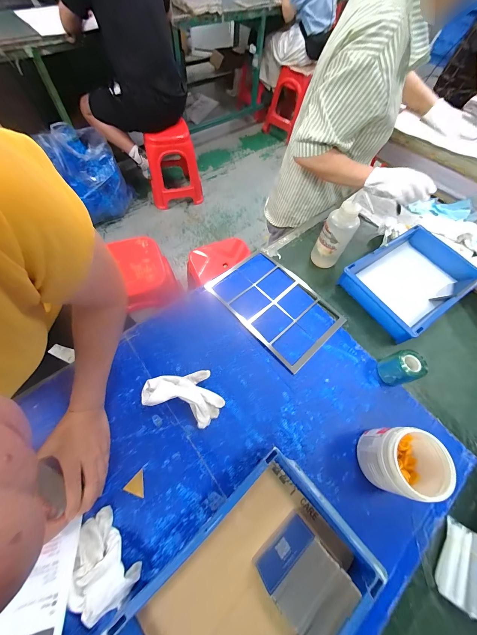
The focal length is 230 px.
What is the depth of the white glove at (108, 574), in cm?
32.9
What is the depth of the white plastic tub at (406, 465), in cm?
38.7
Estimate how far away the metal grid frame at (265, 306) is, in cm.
57.0
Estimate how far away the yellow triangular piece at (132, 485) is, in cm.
38.8
